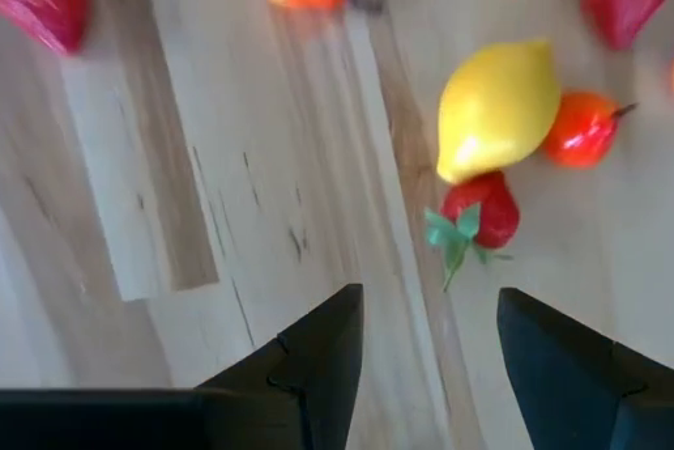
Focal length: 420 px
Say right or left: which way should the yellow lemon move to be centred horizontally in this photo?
left
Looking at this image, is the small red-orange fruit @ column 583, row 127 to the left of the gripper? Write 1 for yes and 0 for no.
0
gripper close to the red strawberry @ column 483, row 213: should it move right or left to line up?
right
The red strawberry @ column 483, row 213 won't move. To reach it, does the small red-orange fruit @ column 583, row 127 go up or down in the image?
down
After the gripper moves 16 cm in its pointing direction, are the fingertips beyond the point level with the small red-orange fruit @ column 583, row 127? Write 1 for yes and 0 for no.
1
